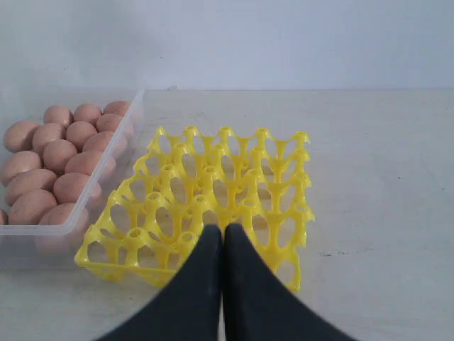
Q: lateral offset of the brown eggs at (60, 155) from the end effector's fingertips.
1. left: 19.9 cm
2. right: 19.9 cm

1

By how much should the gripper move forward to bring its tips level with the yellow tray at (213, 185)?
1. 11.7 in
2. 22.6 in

1

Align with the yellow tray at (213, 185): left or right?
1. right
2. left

2

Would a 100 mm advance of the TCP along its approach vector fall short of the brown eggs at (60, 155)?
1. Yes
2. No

1

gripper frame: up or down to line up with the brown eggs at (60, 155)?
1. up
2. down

2

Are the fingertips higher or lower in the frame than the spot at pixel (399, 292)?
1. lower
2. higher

2

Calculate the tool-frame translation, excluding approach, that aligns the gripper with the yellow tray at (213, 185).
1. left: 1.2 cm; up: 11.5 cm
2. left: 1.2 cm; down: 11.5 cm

2

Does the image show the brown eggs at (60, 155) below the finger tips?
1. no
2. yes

1

